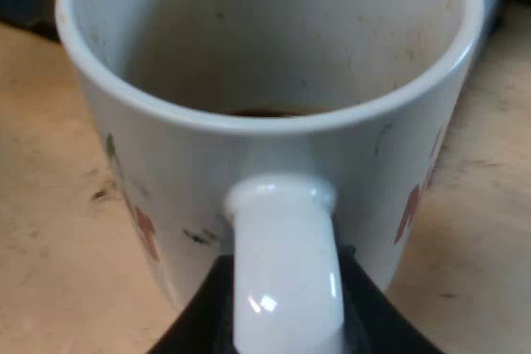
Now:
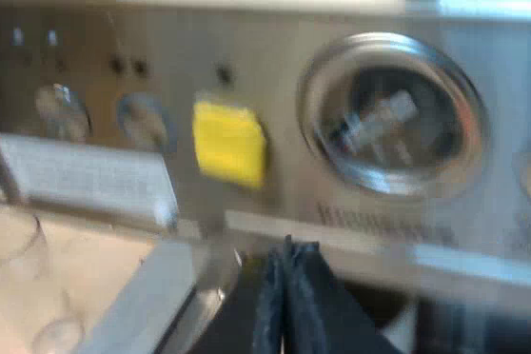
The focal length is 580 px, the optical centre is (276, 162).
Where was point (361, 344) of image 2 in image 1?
on the gripper
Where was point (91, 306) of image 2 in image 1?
out of view
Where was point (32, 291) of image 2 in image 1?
out of view
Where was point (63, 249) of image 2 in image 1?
out of view
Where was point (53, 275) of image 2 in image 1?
out of view
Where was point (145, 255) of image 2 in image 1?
out of view
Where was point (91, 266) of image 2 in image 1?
out of view
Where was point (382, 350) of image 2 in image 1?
on the gripper
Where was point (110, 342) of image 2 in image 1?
out of view
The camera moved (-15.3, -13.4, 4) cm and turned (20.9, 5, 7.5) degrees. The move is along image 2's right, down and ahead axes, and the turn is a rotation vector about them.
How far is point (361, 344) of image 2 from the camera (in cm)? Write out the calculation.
Match in image 1: it moves with the camera, so can't triangulate
Depth by eye ~ 8.0 cm
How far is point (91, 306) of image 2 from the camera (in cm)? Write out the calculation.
Match in image 1: out of view, so can't triangulate
Depth by eye ~ 48.2 cm
